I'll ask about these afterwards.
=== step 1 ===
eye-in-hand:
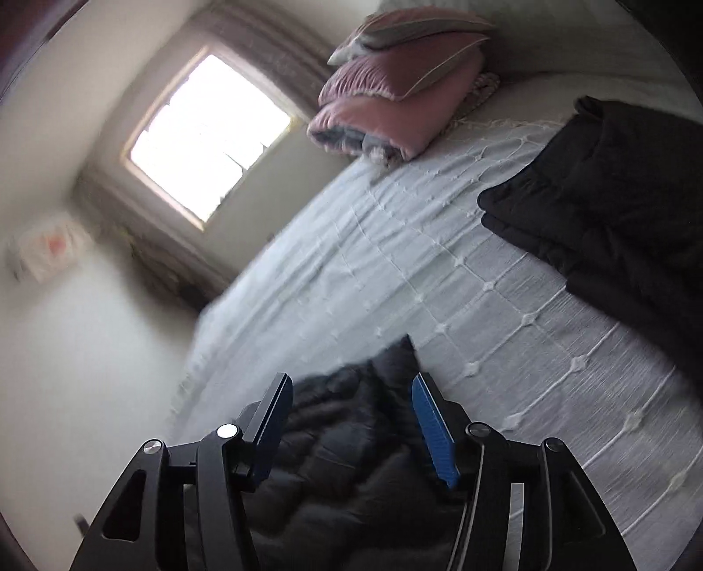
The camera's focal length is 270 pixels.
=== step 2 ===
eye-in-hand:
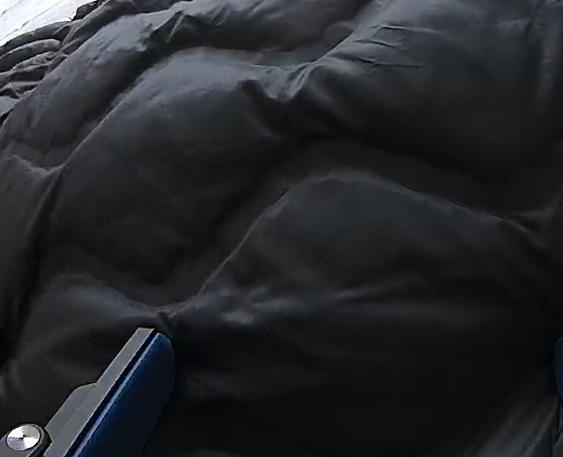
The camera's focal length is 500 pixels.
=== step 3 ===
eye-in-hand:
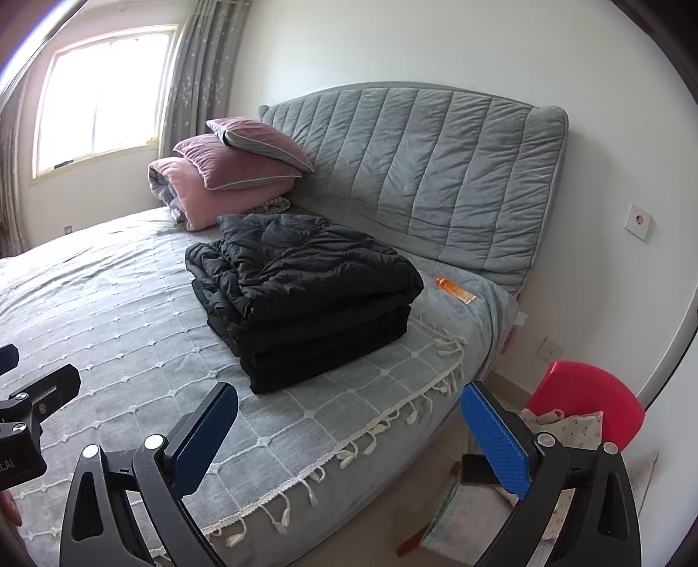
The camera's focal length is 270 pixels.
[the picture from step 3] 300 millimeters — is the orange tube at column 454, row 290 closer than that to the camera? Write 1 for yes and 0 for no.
0
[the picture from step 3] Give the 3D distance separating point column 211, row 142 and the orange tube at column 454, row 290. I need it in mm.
Estimated: 1145 millimeters.
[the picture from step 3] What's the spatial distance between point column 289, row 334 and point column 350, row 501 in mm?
Straight line: 234 millimeters.
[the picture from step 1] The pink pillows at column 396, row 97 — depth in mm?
It's roughly 533 millimeters from the lens.
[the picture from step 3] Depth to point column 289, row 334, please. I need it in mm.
I'd estimate 322 millimeters.
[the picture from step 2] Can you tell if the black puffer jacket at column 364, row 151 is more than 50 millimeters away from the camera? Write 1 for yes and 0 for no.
1
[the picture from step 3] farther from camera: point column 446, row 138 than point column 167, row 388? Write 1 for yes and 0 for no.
1
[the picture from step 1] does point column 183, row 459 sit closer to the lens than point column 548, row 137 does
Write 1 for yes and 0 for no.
1
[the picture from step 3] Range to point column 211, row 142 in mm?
About 918 millimeters.
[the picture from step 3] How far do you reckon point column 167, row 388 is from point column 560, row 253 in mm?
Approximately 1017 millimeters.
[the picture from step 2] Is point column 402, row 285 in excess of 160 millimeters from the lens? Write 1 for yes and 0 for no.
0
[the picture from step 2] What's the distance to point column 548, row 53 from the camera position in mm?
95 millimeters, roughly.
